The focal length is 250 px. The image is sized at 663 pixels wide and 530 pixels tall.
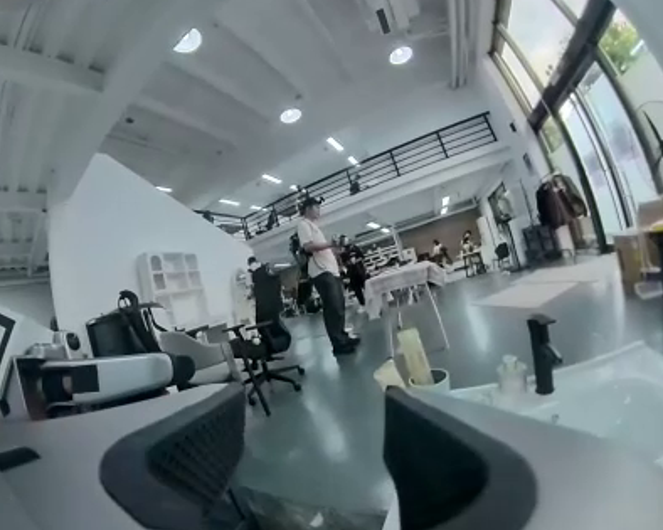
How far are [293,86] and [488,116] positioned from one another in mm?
4764

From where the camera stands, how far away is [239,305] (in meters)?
4.86

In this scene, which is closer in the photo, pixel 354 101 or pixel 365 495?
pixel 365 495

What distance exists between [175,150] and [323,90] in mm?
4687

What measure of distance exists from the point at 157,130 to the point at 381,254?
6888 millimetres

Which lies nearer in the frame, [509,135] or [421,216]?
[509,135]

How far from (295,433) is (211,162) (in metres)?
8.67

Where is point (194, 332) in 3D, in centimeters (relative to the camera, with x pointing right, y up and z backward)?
(-105.0, -52.4, -175.7)

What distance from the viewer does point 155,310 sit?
2.16 metres

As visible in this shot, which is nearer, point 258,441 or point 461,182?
point 258,441

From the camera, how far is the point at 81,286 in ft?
6.70

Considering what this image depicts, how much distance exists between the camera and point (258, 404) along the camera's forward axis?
5.974 feet

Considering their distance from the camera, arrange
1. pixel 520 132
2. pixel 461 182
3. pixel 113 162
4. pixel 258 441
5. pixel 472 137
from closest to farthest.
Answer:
pixel 258 441 < pixel 113 162 < pixel 520 132 < pixel 472 137 < pixel 461 182

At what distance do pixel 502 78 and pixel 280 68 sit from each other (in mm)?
4725

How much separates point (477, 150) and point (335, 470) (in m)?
6.26

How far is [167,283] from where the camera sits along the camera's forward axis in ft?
10.87

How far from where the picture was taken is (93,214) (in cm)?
243.5

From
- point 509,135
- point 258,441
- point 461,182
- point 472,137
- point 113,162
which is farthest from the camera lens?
point 461,182

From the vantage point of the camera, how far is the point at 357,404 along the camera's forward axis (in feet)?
4.91

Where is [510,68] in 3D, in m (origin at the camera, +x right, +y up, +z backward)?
(3.419, 3.638, -3.541)

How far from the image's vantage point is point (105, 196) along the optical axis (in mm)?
2675

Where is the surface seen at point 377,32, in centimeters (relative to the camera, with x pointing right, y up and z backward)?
(107.2, 488.1, -424.9)

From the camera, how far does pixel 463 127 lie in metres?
5.29
